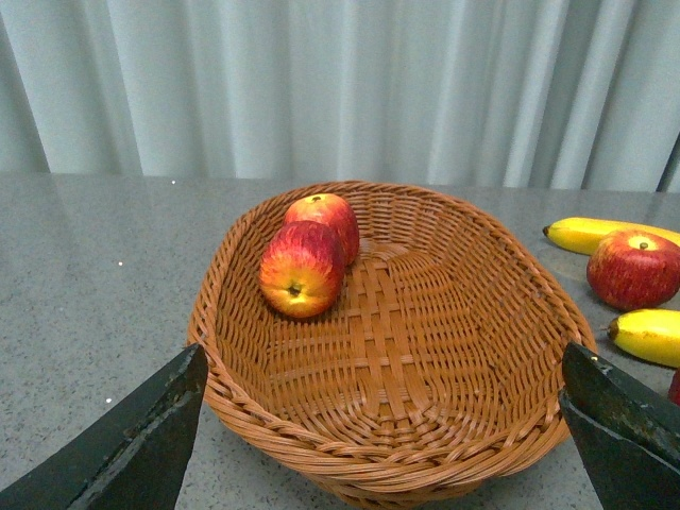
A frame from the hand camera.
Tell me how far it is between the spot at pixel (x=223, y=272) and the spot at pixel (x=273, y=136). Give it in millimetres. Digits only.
418
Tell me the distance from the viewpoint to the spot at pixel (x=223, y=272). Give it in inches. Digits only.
11.8
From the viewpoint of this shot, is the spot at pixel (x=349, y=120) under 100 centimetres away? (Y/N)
Y.
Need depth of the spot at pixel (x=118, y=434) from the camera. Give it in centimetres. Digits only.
6.9
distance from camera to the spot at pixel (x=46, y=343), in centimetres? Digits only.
32.7
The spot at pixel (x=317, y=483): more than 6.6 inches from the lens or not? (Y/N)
Y.
